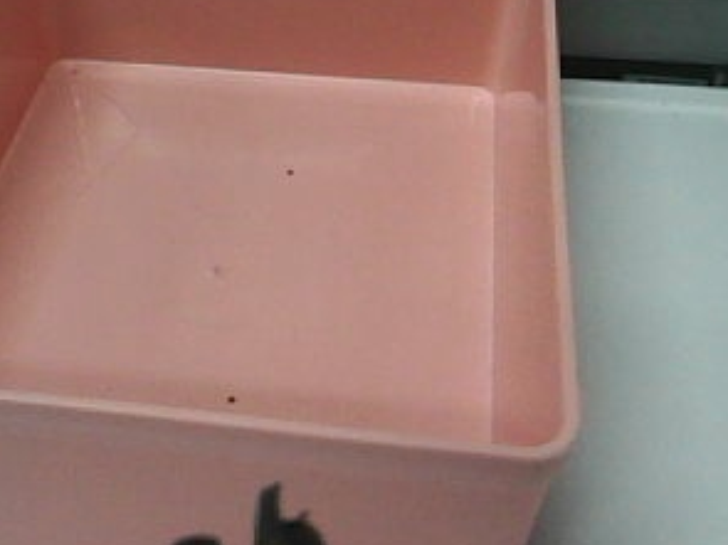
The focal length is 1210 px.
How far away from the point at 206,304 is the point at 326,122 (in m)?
0.133

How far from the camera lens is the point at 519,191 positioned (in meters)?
0.453

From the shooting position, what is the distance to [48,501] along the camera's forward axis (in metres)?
0.333

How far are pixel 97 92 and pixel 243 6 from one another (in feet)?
0.265

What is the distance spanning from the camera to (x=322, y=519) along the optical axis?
32.5 cm

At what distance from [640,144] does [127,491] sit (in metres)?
0.328

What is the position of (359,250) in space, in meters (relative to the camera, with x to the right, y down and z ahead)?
(-0.002, -0.009, 0.500)

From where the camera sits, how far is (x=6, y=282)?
0.474 metres

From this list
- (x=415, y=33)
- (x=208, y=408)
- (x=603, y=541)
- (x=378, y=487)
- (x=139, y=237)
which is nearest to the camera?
(x=378, y=487)

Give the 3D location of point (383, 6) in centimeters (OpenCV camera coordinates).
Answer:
(0.9, -12.2, 56.4)

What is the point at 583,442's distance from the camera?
435 mm

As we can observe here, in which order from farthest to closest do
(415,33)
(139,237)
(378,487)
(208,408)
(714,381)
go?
(415,33), (139,237), (714,381), (208,408), (378,487)

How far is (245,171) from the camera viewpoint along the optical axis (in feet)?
1.755

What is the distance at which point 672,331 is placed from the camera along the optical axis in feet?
1.569

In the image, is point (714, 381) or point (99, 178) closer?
point (714, 381)

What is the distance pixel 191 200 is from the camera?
0.518 meters

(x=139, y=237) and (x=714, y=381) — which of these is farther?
(x=139, y=237)

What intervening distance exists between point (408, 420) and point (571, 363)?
0.129 meters

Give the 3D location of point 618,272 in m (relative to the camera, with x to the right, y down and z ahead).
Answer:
(0.101, 0.000, 0.502)

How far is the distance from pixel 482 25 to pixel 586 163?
7.9 centimetres

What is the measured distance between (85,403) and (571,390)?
121mm

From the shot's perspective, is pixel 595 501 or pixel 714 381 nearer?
pixel 595 501

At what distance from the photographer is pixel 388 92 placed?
0.586 meters
